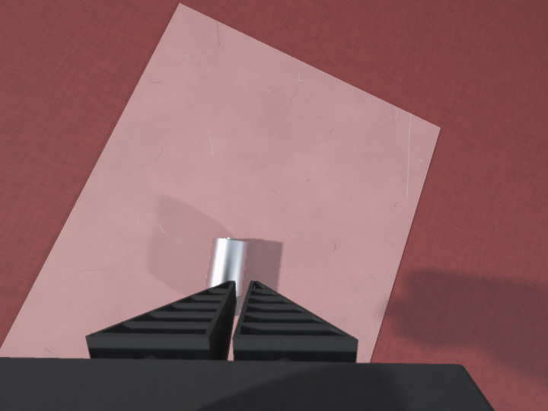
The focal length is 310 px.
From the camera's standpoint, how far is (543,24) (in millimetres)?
317

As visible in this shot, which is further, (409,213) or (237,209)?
(409,213)

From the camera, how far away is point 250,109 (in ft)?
0.822

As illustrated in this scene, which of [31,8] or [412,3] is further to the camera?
[412,3]

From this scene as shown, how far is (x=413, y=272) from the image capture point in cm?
25.9

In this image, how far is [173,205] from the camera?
0.758 ft

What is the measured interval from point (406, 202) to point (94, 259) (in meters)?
0.244

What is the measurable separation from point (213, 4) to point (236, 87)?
75 millimetres

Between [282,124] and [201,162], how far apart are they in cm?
7.2

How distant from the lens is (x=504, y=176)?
11.25 inches

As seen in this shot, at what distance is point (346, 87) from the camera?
0.268 m

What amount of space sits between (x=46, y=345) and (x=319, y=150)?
0.237 meters

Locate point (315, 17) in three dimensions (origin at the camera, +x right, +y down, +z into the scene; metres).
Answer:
(0.036, -0.164, 0.273)

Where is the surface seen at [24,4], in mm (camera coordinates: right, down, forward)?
(-185, -149, 232)

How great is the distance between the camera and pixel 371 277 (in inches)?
9.86

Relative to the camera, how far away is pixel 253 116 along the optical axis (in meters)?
0.250

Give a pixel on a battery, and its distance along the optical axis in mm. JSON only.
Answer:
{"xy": [227, 265], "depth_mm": 207}

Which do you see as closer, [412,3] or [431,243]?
[431,243]
